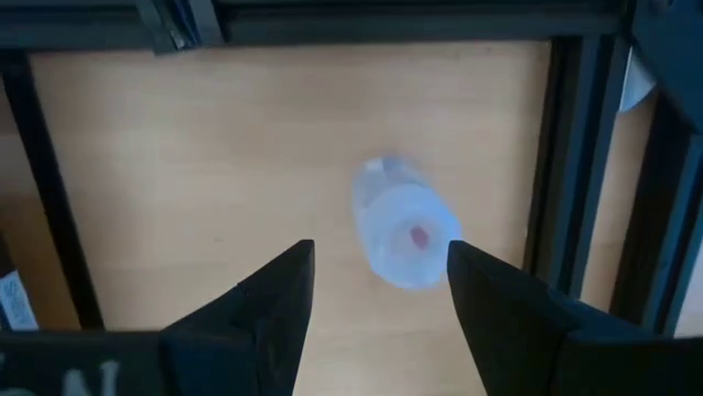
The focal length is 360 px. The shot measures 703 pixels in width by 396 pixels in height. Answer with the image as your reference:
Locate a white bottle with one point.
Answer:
(403, 233)

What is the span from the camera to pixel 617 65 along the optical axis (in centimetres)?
13.0

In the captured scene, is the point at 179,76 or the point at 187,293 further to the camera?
the point at 187,293

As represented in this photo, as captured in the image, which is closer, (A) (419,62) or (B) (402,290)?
(A) (419,62)

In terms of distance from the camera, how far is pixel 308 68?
0.483 feet

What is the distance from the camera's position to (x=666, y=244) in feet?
0.527

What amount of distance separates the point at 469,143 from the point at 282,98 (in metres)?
0.087

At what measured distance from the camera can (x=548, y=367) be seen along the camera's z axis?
0.208 feet

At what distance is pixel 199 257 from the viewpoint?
169 mm

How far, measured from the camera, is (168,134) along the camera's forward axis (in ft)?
0.495

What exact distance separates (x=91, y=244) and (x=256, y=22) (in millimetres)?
128

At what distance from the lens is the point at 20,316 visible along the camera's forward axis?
0.484 feet

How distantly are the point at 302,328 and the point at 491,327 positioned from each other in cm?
4.6

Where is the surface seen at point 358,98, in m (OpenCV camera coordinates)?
(0.004, -0.042, 0.152)

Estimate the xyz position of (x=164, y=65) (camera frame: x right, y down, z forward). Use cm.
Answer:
(-7.6, -5.4, 14.4)

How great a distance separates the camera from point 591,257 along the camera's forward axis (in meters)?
0.182

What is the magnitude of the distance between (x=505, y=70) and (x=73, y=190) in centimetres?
19.9

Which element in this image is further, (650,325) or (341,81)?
(650,325)
